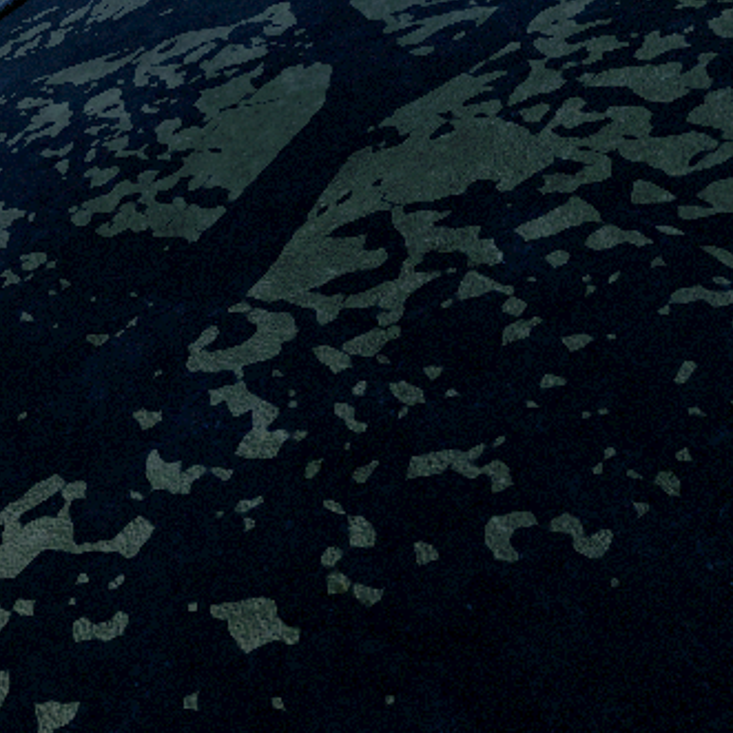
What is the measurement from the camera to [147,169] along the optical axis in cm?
359

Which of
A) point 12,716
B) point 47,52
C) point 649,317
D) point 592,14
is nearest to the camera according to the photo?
point 12,716

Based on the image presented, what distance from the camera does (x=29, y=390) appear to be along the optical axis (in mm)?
2760

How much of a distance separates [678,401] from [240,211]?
1.98m

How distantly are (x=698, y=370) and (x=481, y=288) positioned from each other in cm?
75

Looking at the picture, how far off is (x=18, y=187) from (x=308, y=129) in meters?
1.63

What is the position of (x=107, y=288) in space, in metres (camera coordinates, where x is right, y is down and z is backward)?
(-1.17, -0.34, -3.07)

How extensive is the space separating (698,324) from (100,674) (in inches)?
83.9

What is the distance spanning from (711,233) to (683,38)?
1.24m

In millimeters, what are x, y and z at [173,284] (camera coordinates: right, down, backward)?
(-851, -349, -3023)

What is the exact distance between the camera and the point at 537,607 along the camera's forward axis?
75.0 inches

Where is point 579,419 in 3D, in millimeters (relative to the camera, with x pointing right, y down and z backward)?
(621, 172, -2261)

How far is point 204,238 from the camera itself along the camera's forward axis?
3183mm

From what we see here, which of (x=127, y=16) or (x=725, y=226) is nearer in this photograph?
(x=725, y=226)

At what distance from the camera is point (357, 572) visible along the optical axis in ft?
6.71

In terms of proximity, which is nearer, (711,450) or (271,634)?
(271,634)

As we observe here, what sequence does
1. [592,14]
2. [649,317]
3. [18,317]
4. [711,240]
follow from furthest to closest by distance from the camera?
[592,14]
[18,317]
[711,240]
[649,317]

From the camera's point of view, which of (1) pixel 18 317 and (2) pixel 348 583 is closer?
(2) pixel 348 583

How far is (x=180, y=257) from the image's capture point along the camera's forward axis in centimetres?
313

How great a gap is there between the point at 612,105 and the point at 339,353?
5.31 ft

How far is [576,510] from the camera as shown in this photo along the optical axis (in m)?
2.07

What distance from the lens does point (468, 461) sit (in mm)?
2226

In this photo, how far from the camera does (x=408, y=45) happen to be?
3867 millimetres
